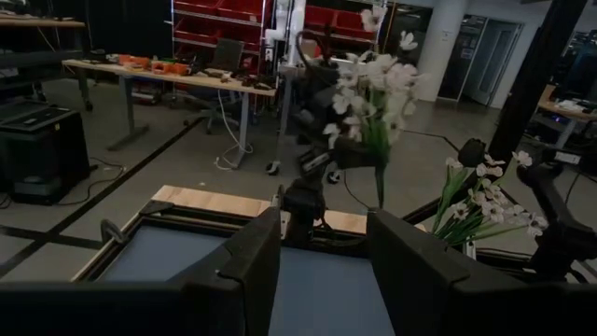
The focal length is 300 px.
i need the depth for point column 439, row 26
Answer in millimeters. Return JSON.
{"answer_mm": 5090}
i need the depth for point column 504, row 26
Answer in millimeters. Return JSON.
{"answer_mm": 5268}
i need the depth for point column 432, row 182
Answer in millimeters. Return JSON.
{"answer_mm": 3223}
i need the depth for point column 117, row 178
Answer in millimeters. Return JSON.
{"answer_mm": 2428}
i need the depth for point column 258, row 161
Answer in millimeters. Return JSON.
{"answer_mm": 3093}
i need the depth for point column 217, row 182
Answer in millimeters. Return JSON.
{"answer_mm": 2611}
